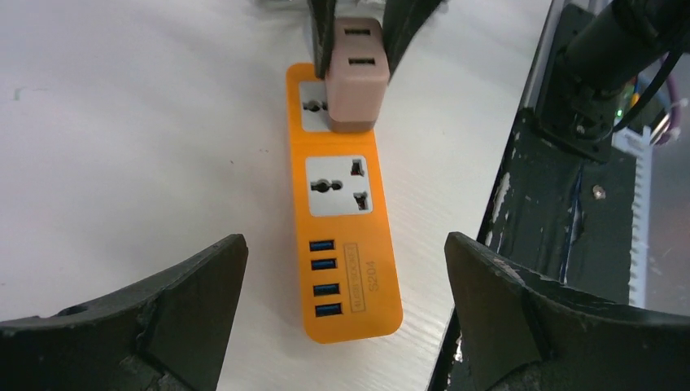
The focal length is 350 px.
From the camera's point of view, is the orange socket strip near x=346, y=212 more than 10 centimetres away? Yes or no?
yes

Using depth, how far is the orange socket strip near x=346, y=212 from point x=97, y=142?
16.4 centimetres

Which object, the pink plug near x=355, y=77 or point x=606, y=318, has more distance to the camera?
the pink plug near x=355, y=77

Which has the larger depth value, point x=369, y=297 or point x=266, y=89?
point x=266, y=89

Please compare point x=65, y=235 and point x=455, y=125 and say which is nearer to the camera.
point x=65, y=235

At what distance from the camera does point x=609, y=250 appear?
26.5 centimetres

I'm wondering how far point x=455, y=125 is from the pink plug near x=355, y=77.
15.1 centimetres

